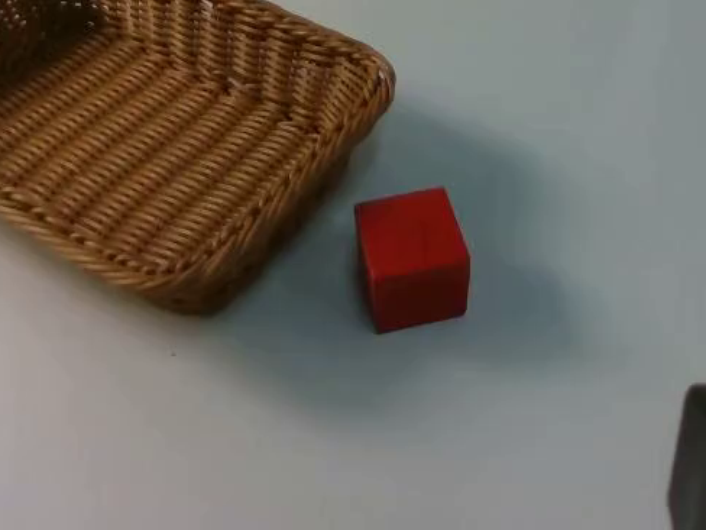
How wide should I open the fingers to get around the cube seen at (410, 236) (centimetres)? 5.1
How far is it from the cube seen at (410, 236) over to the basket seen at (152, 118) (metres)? 0.212
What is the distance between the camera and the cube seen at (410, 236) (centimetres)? 43.1
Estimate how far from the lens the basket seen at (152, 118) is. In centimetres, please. 55.1
